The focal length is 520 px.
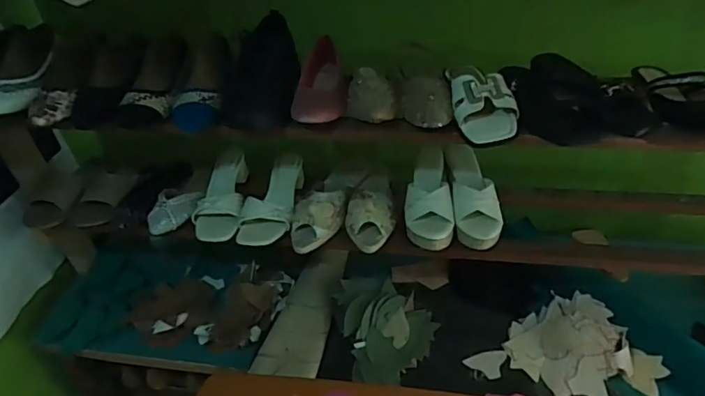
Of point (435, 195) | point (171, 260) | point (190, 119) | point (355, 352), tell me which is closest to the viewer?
point (190, 119)

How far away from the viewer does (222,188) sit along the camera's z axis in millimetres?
1020

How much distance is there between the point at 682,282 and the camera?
1.076 metres

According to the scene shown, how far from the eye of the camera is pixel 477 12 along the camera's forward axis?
104.1cm

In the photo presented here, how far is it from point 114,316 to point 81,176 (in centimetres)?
31.0

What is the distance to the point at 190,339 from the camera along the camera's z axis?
1.061 metres

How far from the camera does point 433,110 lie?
2.427 feet

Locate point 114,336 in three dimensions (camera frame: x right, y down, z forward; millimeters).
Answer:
(-503, 293, 1100)

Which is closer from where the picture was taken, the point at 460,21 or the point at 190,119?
the point at 190,119

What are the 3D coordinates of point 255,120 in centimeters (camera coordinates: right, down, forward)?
(-14.4, -11.5, 77.0)

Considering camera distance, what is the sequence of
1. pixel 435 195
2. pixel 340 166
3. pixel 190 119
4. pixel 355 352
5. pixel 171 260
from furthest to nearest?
pixel 171 260
pixel 340 166
pixel 355 352
pixel 435 195
pixel 190 119

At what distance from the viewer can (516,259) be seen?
887 millimetres

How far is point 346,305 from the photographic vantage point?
3.334ft

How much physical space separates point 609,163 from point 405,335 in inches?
20.80

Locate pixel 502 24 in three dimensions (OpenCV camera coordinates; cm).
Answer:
(30.3, -35.1, 104.6)

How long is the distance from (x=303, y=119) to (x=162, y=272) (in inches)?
27.21

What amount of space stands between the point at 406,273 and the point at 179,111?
2.008ft

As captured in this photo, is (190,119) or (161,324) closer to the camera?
(190,119)

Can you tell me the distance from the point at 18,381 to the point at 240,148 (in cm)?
66.1

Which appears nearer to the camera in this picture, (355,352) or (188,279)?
(355,352)

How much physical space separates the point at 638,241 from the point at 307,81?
88.5 cm

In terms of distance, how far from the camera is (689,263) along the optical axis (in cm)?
88.4

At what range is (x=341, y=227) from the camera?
36.82 inches
